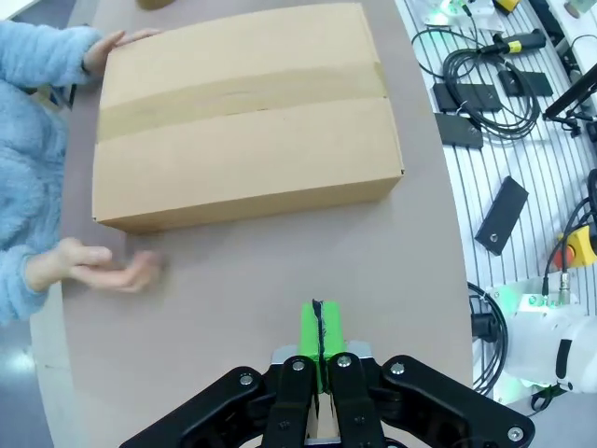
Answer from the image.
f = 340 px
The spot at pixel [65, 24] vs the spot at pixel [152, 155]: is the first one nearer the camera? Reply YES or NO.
NO
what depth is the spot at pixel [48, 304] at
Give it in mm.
1302 millimetres or so.
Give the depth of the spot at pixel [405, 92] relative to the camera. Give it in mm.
Somewhere near 457 millimetres.
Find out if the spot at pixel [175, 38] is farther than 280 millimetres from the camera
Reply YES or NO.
YES
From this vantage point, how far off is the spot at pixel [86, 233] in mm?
I'd say 445 millimetres.
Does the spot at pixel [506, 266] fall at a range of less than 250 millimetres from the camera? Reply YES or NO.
NO
